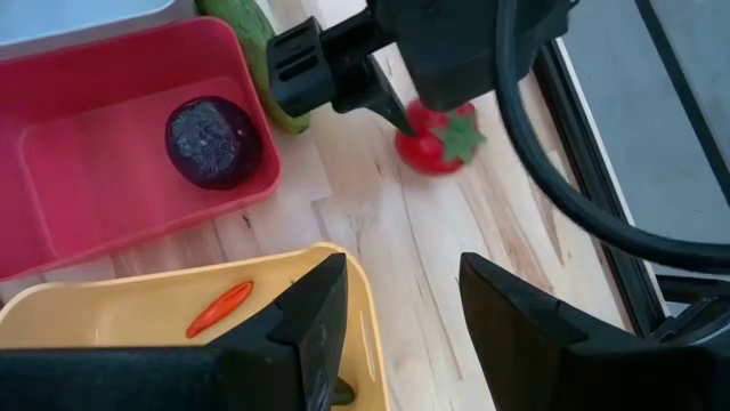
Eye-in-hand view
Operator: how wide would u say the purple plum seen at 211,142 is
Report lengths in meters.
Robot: 0.059 m.
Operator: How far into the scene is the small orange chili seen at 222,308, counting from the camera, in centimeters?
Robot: 27.2 cm.
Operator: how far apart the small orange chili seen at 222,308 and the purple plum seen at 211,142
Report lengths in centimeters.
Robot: 12.1 cm.
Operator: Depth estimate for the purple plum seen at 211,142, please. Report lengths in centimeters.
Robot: 24.6 cm.
